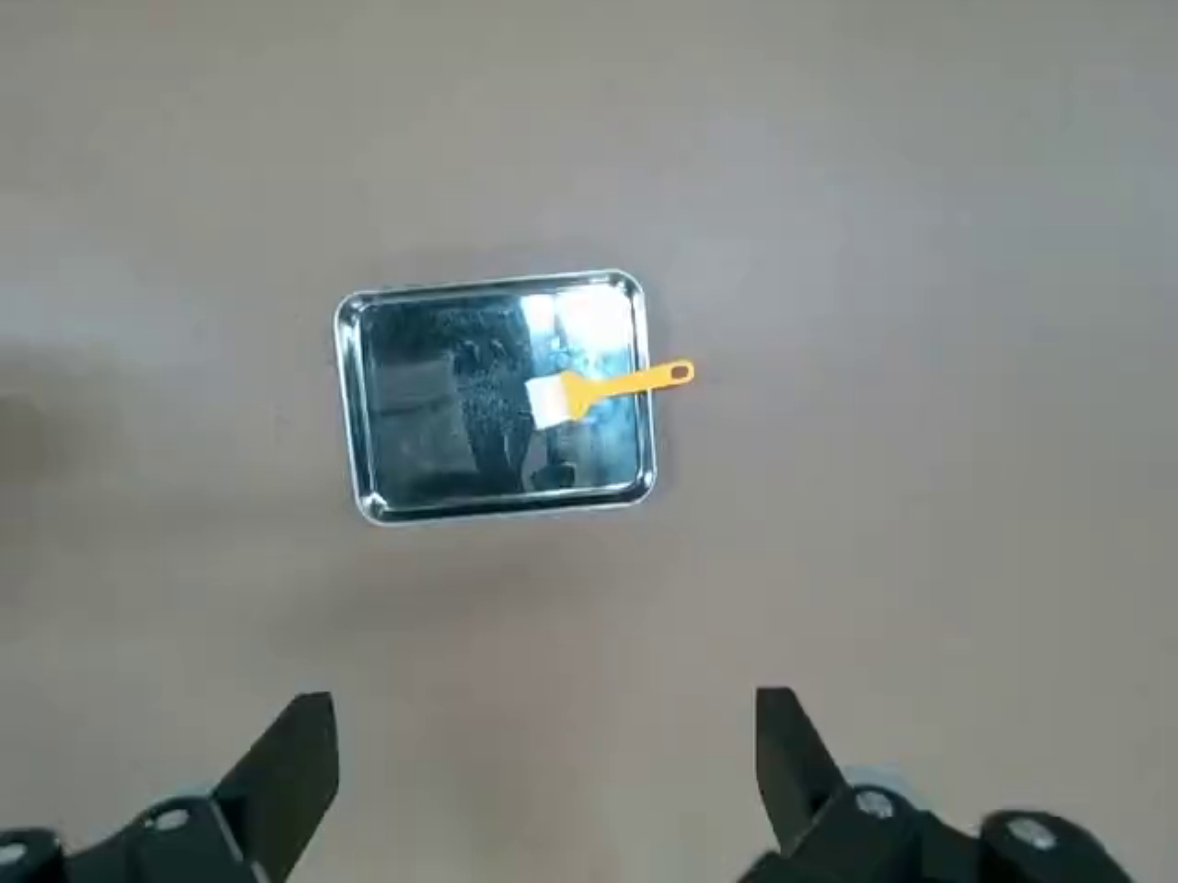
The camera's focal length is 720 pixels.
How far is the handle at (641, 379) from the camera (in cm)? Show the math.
True size ≈ 8.5 cm
Endpoints: (596, 388), (692, 369)
Size in the image = √((692 - 596)² + (388 - 369)²) = 98 px
Depth = focal length · true size / size in the image = 720 · 8.5 / 98 = 62.4 cm
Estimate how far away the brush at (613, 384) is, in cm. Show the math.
True size ≈ 14.6 cm
Endpoints: (530, 405), (693, 365)
Size in the image = √((693 - 530)² + (405 - 365)²) = 168 px
Depth = focal length · true size / size in the image = 720 · 14.6 / 168 = 62.6 cm
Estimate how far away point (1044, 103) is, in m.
0.609
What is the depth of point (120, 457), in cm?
63.3
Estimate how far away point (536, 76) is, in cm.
60.2
